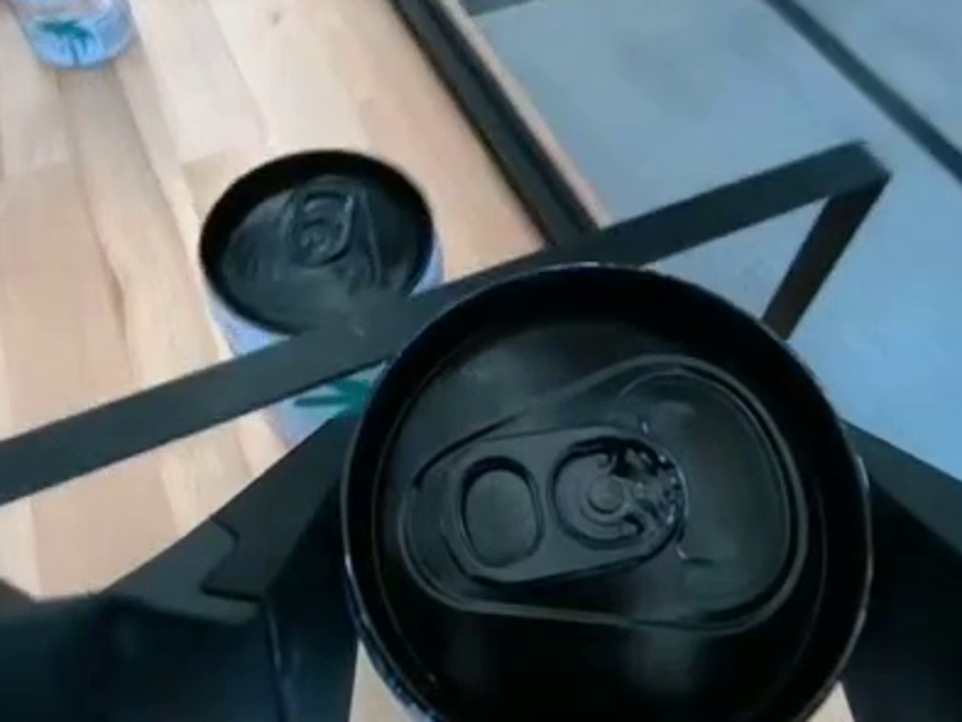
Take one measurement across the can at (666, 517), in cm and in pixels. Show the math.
True size ≈ 5.4 cm
Edges: (343, 517), (867, 517)
Apparent size = 867 - 343 = 524 px
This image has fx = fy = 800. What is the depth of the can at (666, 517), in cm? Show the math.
Depth = focal length × true size / apparent size = 800 × 5.4 / 524 = 8.2 cm
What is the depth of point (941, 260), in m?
1.432
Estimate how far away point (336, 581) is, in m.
0.086
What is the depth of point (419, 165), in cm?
41.2
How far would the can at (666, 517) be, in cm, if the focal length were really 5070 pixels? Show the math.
Depth = focal length × true size / apparent size = 5070 × 5.4 / 524 = 52.2 cm
